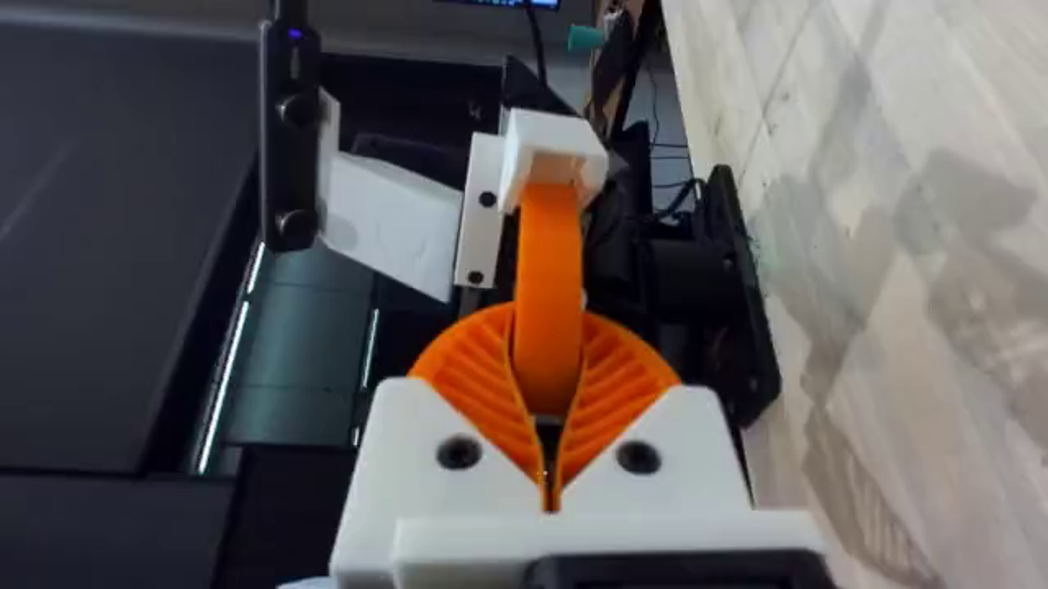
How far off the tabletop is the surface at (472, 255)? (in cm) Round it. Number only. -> 19
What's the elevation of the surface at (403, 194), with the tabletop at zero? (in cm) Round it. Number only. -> 23
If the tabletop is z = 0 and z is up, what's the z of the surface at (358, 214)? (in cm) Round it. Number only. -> 26
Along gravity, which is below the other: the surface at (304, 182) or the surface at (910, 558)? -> surface at (910, 558)
